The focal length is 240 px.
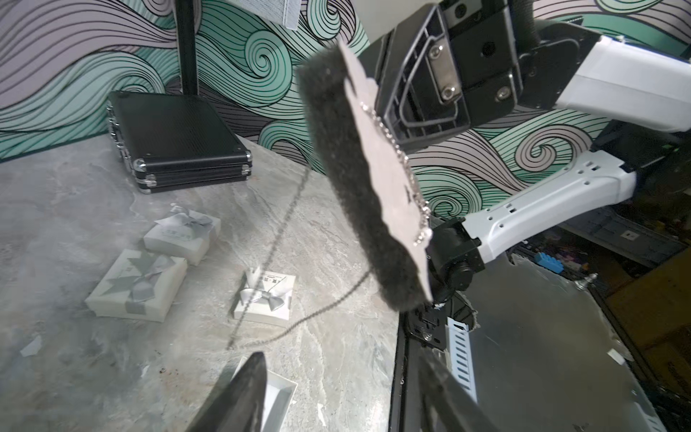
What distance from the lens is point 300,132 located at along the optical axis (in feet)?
2.327

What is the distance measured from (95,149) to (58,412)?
17.81 inches

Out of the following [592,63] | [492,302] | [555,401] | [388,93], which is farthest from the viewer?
[492,302]

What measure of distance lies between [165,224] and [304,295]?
0.759 ft

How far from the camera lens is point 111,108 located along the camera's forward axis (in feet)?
1.649

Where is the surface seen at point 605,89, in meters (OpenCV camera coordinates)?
(0.237, -0.110, 0.217)

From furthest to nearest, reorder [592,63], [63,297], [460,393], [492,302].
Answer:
[492,302], [63,297], [592,63], [460,393]

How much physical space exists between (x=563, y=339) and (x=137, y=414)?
28.20 inches

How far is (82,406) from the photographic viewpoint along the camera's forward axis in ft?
0.769

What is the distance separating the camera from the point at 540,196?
347 millimetres

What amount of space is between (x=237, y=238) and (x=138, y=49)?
0.516 m

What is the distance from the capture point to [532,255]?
0.713 meters

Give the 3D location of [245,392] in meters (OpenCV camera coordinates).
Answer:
(-0.029, 0.049, 0.073)

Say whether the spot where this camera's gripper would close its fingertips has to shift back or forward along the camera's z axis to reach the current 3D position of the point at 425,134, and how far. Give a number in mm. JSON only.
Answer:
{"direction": "forward", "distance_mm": 22}

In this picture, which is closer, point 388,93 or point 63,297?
point 388,93

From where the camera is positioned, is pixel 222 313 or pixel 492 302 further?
pixel 492 302

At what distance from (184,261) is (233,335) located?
4.59 inches

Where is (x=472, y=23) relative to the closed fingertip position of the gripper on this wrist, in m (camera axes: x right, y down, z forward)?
(0.071, -0.150, 0.035)

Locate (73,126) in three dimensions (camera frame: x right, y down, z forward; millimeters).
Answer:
(-555, -184, 502)

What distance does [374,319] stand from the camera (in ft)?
1.314

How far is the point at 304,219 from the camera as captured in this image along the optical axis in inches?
20.58

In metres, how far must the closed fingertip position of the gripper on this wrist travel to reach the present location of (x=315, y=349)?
0.274

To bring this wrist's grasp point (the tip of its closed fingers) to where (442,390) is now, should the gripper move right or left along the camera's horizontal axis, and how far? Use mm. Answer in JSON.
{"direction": "right", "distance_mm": 30}

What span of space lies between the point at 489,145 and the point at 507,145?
38 mm

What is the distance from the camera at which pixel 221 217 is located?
1.497 ft

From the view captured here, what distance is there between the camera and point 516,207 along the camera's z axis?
36.0 centimetres

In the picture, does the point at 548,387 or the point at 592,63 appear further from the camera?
the point at 548,387
